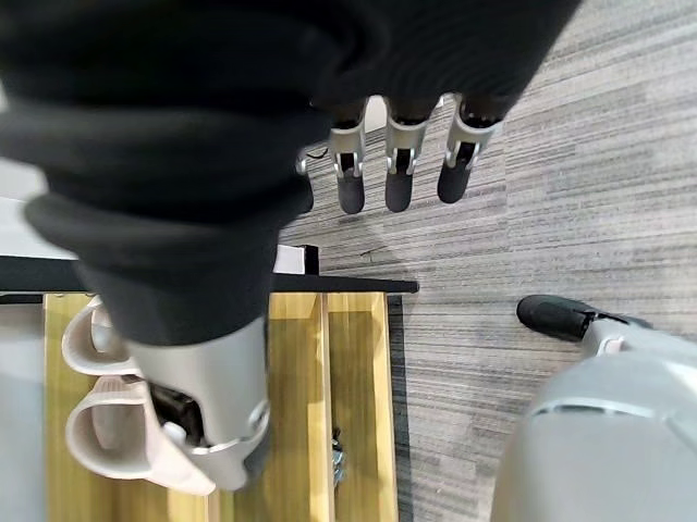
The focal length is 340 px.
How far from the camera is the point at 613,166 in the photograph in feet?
1.644

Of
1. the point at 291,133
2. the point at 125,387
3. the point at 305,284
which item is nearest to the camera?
the point at 291,133

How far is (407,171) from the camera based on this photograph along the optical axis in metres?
0.160

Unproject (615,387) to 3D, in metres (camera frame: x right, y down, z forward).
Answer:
(0.141, 0.055, 0.171)

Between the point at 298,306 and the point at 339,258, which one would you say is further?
the point at 339,258

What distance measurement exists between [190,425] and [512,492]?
0.143 m

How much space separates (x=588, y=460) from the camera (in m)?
0.134

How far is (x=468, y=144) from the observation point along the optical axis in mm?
143

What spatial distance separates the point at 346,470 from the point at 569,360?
409 mm

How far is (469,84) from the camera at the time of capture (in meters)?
0.065

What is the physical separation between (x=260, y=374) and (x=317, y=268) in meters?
0.726

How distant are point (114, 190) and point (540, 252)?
0.620 m

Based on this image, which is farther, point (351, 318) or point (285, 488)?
point (351, 318)

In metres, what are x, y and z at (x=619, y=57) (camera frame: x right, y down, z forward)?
(0.424, -0.328, 0.500)

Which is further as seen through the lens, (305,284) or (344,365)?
(344,365)

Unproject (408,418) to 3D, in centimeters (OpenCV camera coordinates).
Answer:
(14.7, 27.3, 66.4)

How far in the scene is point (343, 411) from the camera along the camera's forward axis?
622 mm

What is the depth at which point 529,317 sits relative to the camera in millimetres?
535

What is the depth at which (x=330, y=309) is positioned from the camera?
62.8 cm

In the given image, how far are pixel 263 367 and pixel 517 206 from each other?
609mm

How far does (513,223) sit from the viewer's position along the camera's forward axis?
572 mm

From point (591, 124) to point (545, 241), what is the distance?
18.6 cm

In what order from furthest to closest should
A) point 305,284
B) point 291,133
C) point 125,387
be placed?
point 305,284 → point 125,387 → point 291,133
